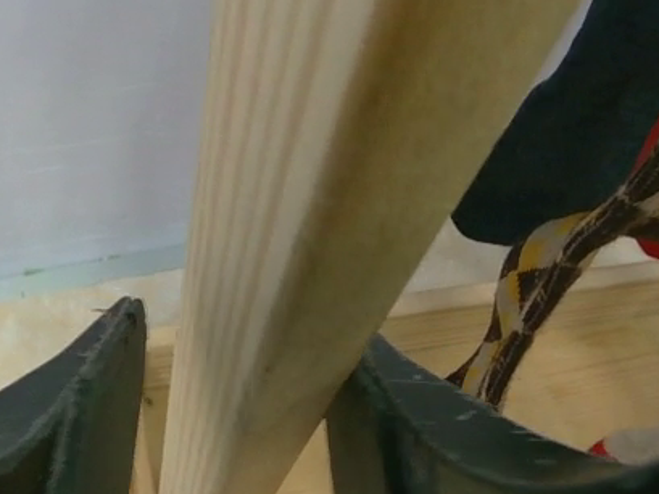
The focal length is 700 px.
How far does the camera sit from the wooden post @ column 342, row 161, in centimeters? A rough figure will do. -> 7 cm
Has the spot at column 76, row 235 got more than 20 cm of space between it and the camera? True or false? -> True
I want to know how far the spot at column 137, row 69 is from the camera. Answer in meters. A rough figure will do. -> 0.38 m
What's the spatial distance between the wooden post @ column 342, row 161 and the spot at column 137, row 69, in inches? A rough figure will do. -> 14 in
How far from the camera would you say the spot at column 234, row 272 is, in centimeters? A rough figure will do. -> 10 cm
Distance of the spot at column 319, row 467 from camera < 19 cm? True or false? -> False
